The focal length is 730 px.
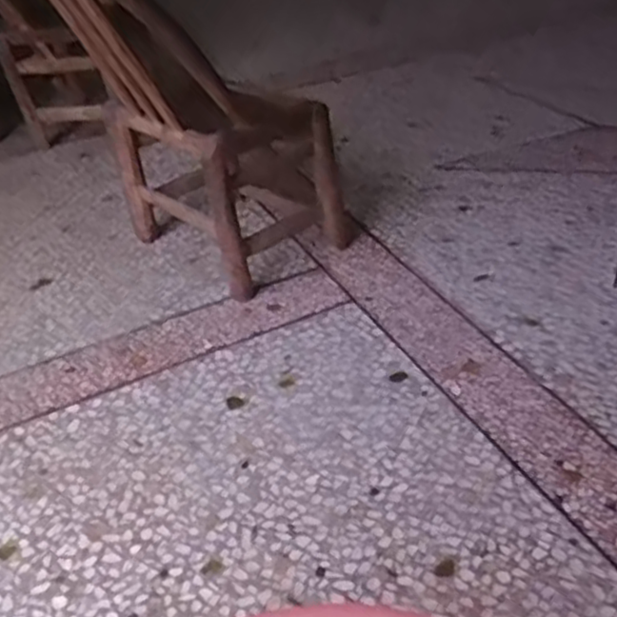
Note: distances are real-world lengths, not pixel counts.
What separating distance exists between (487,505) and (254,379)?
0.455 m

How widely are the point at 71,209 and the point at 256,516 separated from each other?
3.667 feet

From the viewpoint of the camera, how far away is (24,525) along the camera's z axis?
1.032 meters

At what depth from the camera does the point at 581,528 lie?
917mm

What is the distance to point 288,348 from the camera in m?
1.297

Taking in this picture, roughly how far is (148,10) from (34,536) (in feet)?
2.536

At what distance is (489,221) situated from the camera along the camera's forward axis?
1.555m

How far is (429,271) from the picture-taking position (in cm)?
143.8

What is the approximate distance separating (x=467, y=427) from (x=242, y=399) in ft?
1.206

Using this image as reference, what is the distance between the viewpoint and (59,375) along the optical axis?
130.5 cm

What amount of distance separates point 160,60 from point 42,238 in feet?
2.202

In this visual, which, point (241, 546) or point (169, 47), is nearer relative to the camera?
point (241, 546)

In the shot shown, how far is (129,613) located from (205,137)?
79.3cm

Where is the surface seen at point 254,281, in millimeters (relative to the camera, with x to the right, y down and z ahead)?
(-104, -52, 1456)

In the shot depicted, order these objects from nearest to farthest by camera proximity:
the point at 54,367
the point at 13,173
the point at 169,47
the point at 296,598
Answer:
the point at 296,598, the point at 169,47, the point at 54,367, the point at 13,173

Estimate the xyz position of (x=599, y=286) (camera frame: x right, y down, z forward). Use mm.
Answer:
(551, -43, 1336)

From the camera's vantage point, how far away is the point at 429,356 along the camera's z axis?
4.032 ft

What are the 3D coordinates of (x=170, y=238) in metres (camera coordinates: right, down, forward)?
(-0.303, -0.154, 1.663)

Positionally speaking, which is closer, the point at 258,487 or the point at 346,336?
the point at 258,487

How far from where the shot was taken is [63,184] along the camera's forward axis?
1976mm

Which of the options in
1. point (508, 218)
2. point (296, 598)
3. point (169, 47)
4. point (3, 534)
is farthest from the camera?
point (508, 218)

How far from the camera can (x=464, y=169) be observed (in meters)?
1.752

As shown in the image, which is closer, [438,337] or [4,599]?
[4,599]
